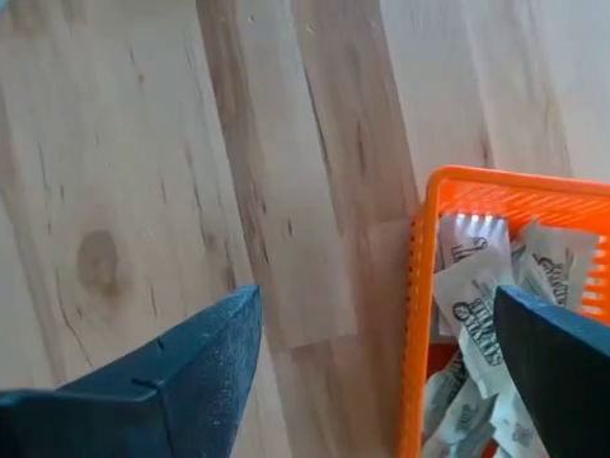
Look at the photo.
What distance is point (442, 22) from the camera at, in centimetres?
20.8 cm
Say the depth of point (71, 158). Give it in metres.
0.195 m
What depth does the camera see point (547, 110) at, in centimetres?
21.0 cm
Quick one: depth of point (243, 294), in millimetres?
102 mm
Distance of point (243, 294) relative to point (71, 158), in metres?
0.138 m
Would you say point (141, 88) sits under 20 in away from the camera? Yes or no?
yes
